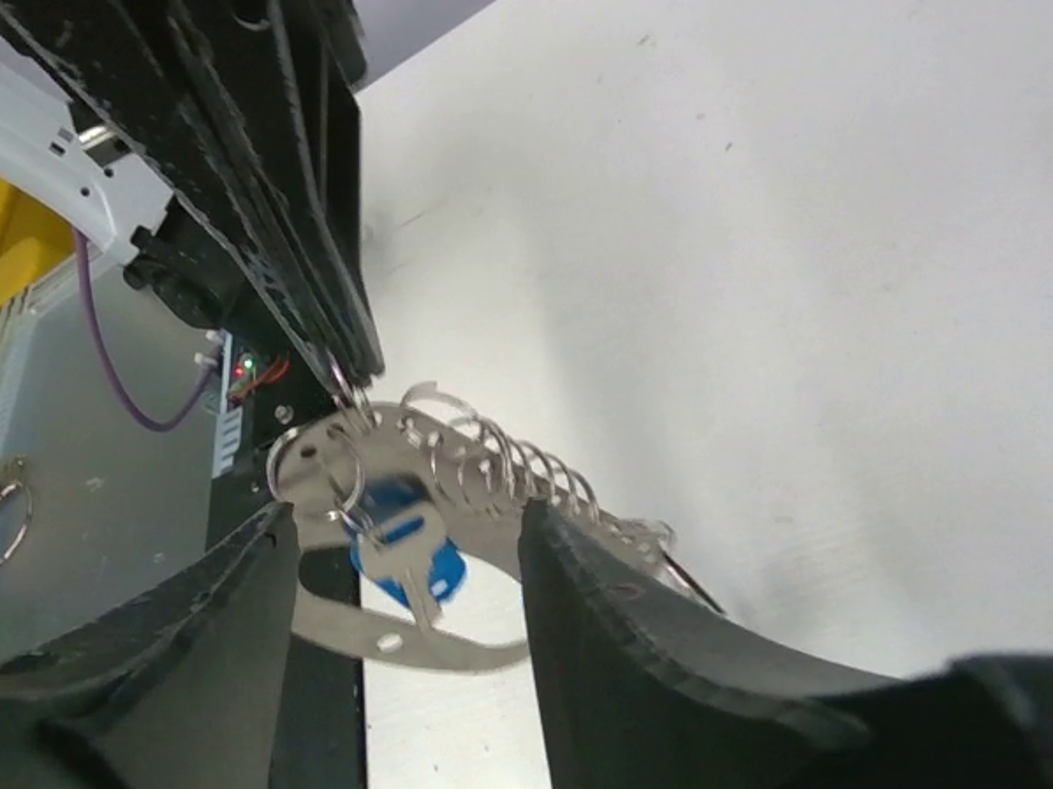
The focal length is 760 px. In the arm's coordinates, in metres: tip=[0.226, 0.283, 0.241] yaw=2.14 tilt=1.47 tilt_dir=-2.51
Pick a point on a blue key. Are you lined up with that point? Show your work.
Blue key: pixel (407, 543)
Spot straight below the gripper: (723, 722)
Offset right in the picture ≈ -0.022 m
Offset up in the picture ≈ 0.013 m
Picture right, in the arm's axes = (cos(yaw), sin(yaw)) = (cos(2.14), sin(2.14)) = (-0.539, 0.842)
Picture up, in the arm's axes = (-sin(yaw), cos(yaw)) = (-0.842, -0.539)
Move = offset right · picture right + offset up · picture up = -0.022 · (-0.539, 0.842) + 0.013 · (-0.842, -0.539) = (0.001, -0.026) m
Goal = tip + move = (0.226, 0.283) + (0.001, -0.026) = (0.227, 0.257) m
Length of the move = √(0.001² + (-0.026)²) = 0.026 m
Lined up (within 0.02 m)? 0.026 ≥ 0.02, so no
